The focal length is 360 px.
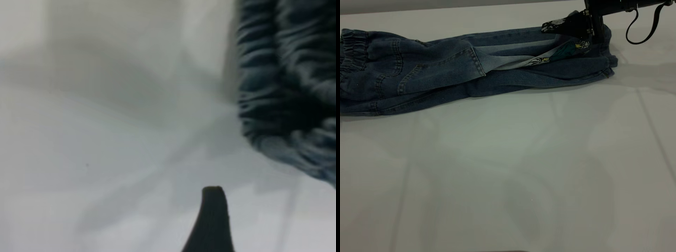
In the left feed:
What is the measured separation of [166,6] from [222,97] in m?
0.038

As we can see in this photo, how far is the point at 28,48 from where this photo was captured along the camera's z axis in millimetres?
116

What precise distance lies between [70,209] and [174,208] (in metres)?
0.039

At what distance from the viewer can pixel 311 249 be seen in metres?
0.162

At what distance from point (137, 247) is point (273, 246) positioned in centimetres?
5.9

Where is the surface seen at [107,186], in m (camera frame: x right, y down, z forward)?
(-0.022, 0.022, 0.133)

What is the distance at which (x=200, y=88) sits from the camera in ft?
0.432

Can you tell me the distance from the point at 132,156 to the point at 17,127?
0.039 m

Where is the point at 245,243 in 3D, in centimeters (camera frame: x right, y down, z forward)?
(3.3, 5.0, 15.3)

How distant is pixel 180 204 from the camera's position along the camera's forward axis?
0.143 meters

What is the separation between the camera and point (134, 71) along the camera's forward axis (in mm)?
126

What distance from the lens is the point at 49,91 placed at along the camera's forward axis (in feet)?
0.398

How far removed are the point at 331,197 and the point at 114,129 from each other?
0.100m

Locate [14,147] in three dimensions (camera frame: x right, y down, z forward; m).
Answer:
(-0.051, 0.007, 0.123)

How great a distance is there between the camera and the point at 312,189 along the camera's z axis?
155 millimetres

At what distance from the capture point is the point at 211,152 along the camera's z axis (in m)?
0.140

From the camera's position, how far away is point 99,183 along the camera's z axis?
13.2 cm
